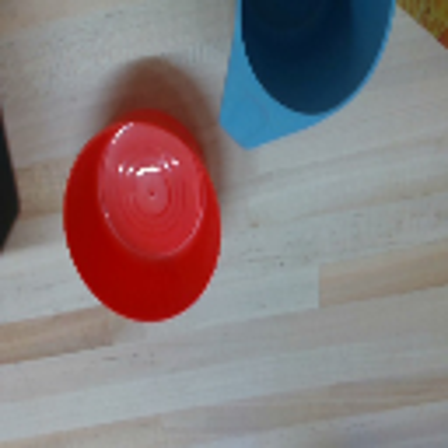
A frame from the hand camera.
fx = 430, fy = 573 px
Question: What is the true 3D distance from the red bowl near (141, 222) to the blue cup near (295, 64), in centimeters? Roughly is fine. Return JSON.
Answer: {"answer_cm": 16}

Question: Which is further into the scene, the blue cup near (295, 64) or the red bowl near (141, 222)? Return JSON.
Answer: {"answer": "red bowl"}

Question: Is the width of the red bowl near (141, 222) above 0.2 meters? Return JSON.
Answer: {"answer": false}

